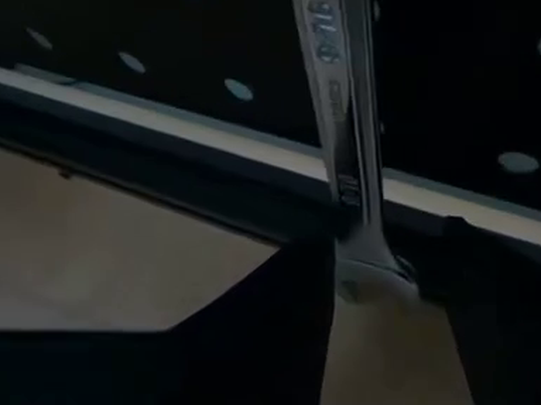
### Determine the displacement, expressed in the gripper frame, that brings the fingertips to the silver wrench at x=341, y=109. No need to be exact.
left by 1 centimetre, up by 4 centimetres and back by 2 centimetres

